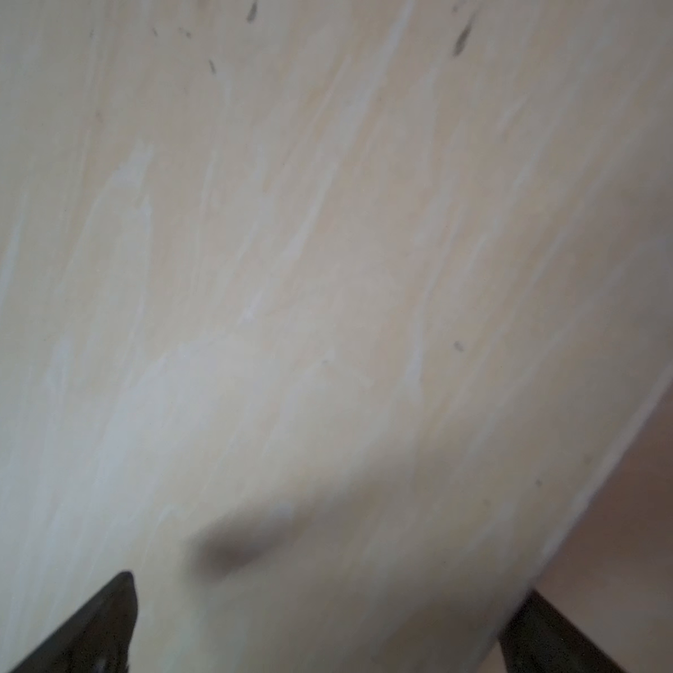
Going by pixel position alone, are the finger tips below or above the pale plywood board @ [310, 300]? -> The finger tips appear below the pale plywood board @ [310, 300] in the photo.
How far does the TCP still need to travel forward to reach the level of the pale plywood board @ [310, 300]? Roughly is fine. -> That'd be 0.02 m.
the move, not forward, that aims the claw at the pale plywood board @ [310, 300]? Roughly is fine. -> 0.00 m to the left and 0.06 m up, roughly.
